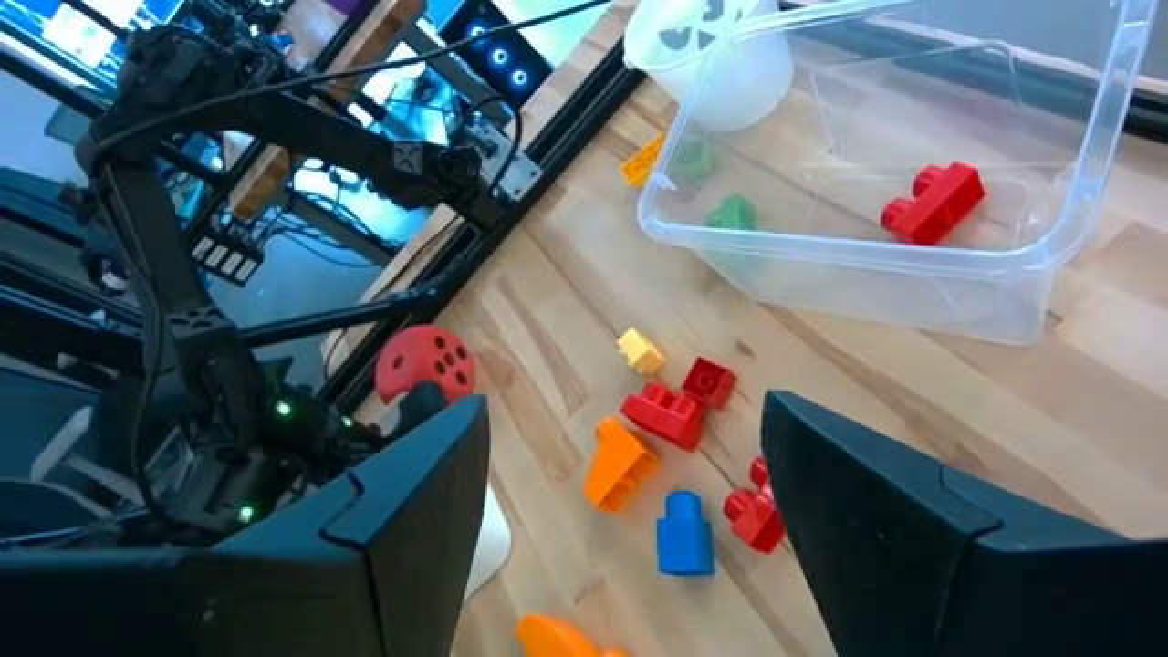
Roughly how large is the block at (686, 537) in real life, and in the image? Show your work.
True size ≈ 5.9 cm
Edge pixels: (686, 491), (686, 575)
Apparent size = 575 - 491 = 84 px
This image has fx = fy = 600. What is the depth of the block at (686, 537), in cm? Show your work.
Depth = focal length × true size / apparent size = 600 × 5.9 / 84 = 42.1 cm
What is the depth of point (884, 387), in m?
0.420
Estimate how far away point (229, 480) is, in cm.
44.4
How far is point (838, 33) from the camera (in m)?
0.537
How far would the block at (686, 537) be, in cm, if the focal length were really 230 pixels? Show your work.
Depth = focal length × true size / apparent size = 230 × 5.9 / 84 = 16.2 cm
